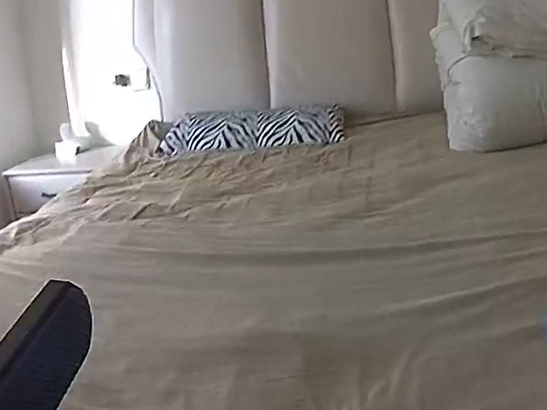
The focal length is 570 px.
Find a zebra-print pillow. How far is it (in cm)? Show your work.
Location: (252, 128)
Edge pixels: (163, 137), (343, 122)
Size in pixels = √((343 - 163)² + (137 - 122)²) = 181 px
Real size ≈ 61.1 cm
Depth = focal length · real size / size in pixels = 570 · 61.1 / 181 = 192.4 cm
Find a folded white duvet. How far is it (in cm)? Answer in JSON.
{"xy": [542, 59], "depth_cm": 138.4}
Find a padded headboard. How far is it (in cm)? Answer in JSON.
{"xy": [336, 14], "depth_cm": 203.8}
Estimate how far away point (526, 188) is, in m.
1.145
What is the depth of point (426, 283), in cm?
78.6
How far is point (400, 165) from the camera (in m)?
1.456
